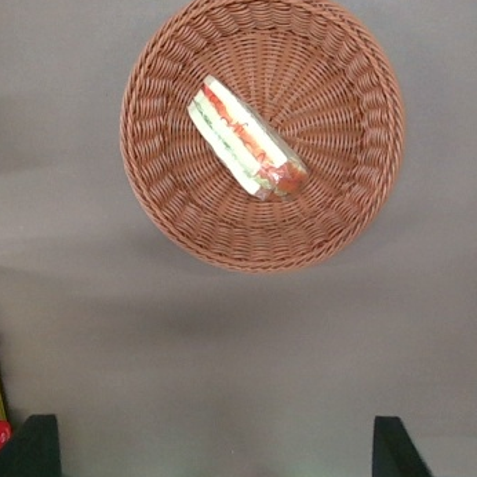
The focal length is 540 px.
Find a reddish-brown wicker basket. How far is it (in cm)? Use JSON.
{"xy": [276, 42], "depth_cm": 56.4}
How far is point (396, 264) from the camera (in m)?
0.641
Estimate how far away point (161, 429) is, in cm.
71.8
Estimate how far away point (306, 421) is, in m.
0.706
